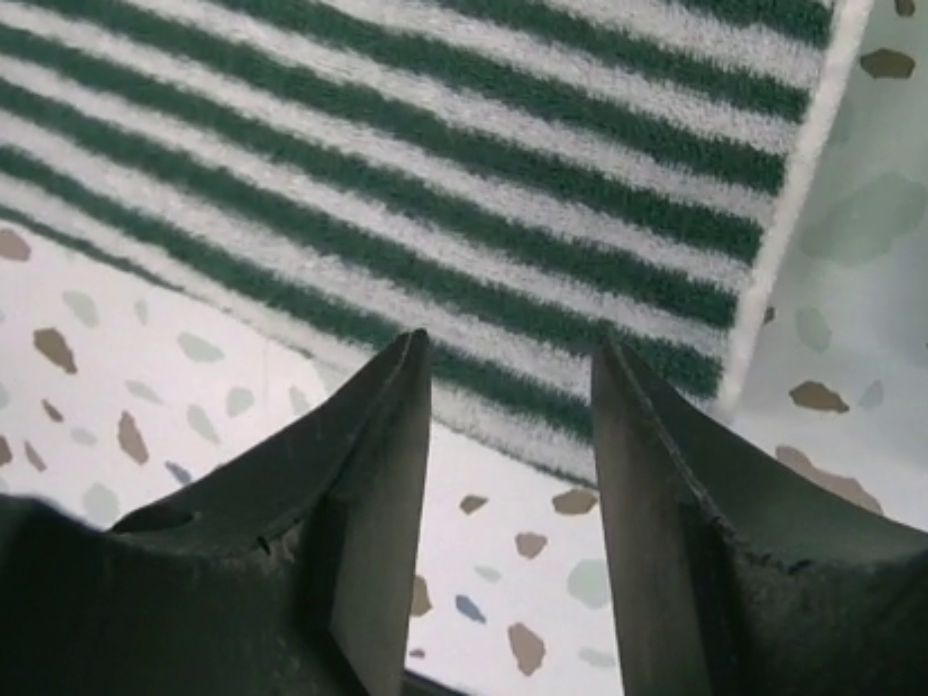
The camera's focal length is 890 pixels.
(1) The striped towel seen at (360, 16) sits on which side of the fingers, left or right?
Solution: Left.
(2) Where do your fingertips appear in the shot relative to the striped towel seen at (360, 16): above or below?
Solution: Below.
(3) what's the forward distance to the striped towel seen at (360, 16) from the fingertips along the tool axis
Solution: 10.0 cm.
